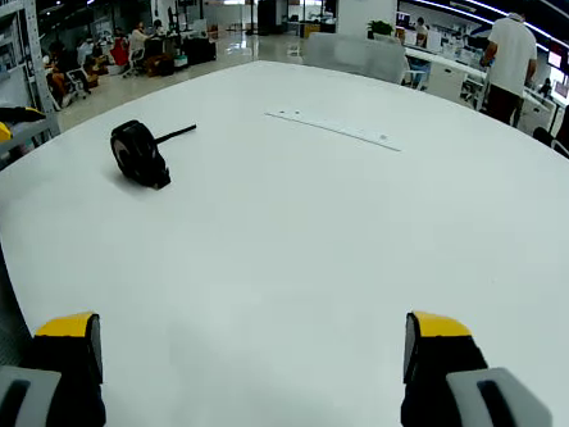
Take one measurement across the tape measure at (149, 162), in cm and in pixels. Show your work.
Physical size ≈ 7.7 cm
Endpoints: (148, 187), (152, 134)
Apparent size = sqrt((152 - 148)^2 + (187 - 134)^2) = 53 px
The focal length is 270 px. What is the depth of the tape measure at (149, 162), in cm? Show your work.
Depth = focal length * physical size / apparent size = 270 * 7.7 / 53 = 39.2 cm
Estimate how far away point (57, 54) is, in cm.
318.2
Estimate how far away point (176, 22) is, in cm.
475.0
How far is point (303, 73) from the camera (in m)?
0.972
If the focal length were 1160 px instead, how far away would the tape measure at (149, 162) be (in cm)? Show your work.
Depth = focal length * physical size / apparent size = 1160 * 7.7 / 53 = 168.5 cm
